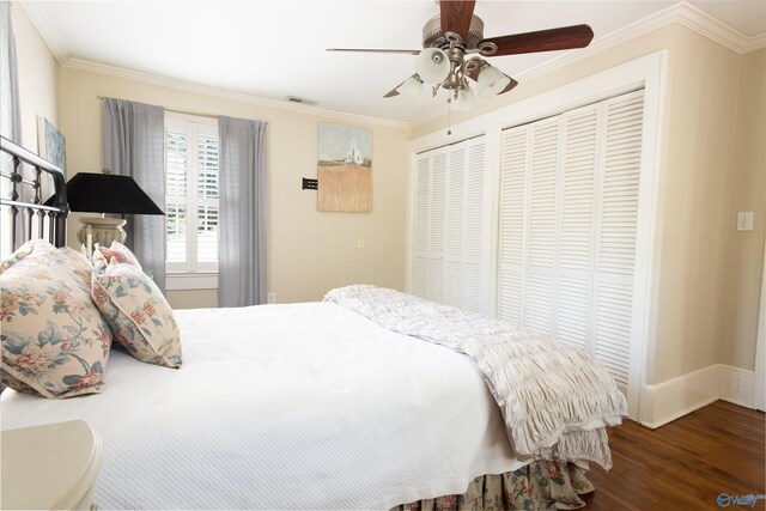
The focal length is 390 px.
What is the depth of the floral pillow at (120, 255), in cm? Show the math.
Edge pixels: (92, 259), (140, 264)
True size ≈ 21.9 cm
Apparent size = sqrt((140 - 92)^2 + (264 - 259)^2) = 48 px
Depth = focal length * true size / apparent size = 390 * 21.9 / 48 = 177.9 cm
